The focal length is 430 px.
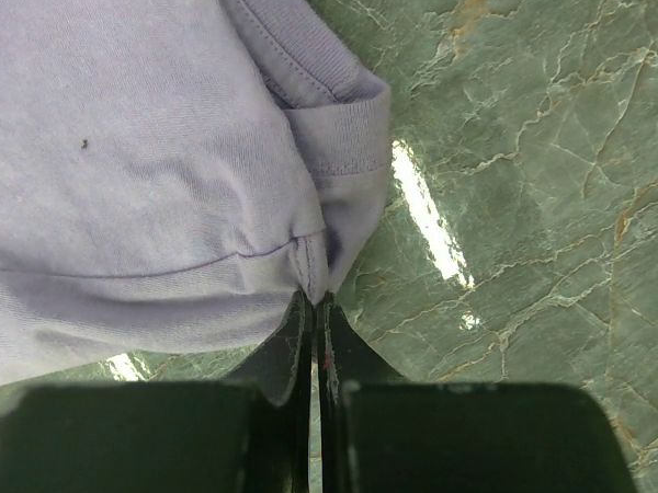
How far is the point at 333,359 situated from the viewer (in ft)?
0.288

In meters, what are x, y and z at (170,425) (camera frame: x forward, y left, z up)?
(0.032, 0.012, -0.013)

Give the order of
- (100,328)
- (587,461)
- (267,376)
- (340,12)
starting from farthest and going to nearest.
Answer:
(100,328), (340,12), (267,376), (587,461)

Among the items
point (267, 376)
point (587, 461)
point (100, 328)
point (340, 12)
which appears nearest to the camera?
point (587, 461)

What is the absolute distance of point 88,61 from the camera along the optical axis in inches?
5.19

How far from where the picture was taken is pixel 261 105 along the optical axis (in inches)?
5.18

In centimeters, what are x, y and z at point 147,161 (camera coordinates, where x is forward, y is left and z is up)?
(13.9, 6.0, 2.8)

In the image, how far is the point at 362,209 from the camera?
0.143m

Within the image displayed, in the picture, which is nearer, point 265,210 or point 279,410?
point 279,410

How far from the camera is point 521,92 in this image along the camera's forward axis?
134 mm

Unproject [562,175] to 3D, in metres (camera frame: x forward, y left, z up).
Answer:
(0.141, -0.077, 0.023)

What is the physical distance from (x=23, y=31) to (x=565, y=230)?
18.7cm

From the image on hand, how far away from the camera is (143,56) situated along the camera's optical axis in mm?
130

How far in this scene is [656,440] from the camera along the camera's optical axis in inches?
6.61

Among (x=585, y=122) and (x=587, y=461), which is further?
(x=585, y=122)

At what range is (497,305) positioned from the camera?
0.154 metres

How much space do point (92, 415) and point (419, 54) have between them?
0.132 metres

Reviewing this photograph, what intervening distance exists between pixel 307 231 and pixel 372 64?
0.186 feet

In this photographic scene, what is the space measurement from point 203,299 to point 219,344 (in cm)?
1.8

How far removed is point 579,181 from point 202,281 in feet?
0.432

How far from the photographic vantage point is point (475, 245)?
0.149 m

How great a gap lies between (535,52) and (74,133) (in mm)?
149
